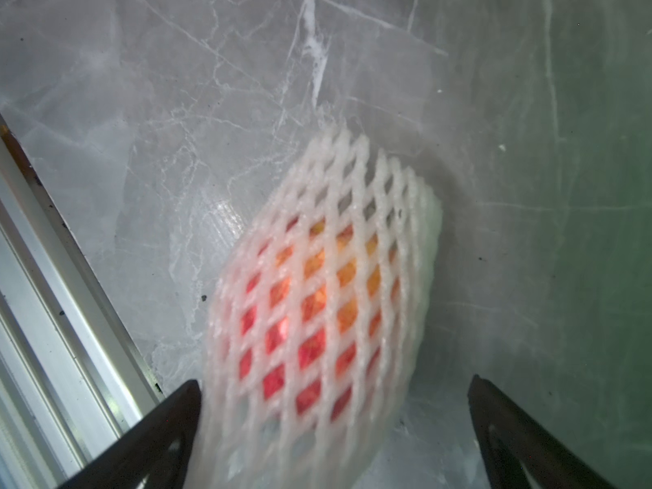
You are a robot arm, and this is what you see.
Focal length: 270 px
Prompt: If I drew a straight line from the surface at (197, 120) to the surface at (518, 318), how long would it be?
A) 0.027 m
B) 0.094 m
C) 0.175 m
D) 0.050 m
Response: C

Prompt: What distance is the surface at (639, 367) from the camera at?
A) 0.040 m
B) 0.108 m
C) 0.065 m
D) 0.024 m
Response: B

Prompt: How do the surface at (518, 318) and the surface at (197, 120) compare, which is closer to the camera?
A) the surface at (518, 318)
B) the surface at (197, 120)
Response: A

Prompt: Depth of the surface at (61, 203) from the viewer?
A) 0.078 m
B) 0.158 m
Response: B

Prompt: What's the distance to the surface at (591, 144) from the camera position?
A) 0.200 m
B) 0.364 m
C) 0.109 m
D) 0.060 m
Response: C

